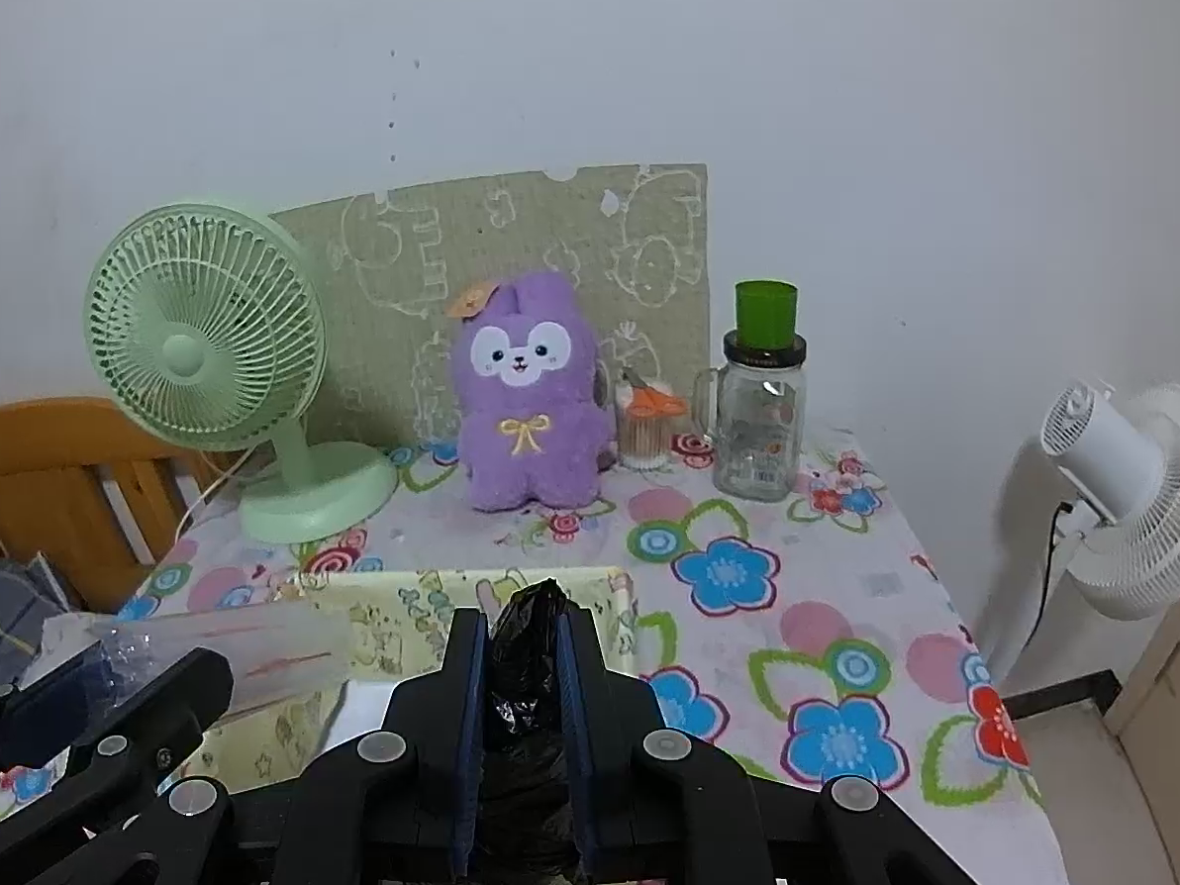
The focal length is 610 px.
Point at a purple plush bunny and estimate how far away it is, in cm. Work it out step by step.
Position in the image: (532, 437)
Endpoints: (457, 397), (593, 386)
Size in pixels = √((593 − 457)² + (397 − 386)²) = 136 px
Actual size ≈ 12.6 cm
Distance = focal length × actual size ÷ size in pixels = 610 × 12.6 ÷ 136 = 56.5 cm
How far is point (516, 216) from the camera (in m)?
0.567
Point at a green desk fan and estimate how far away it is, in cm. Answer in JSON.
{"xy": [202, 307], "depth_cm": 39.8}
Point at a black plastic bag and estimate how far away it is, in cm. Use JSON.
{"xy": [526, 826], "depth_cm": 12.1}
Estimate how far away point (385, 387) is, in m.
0.674
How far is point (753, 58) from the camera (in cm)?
45.3
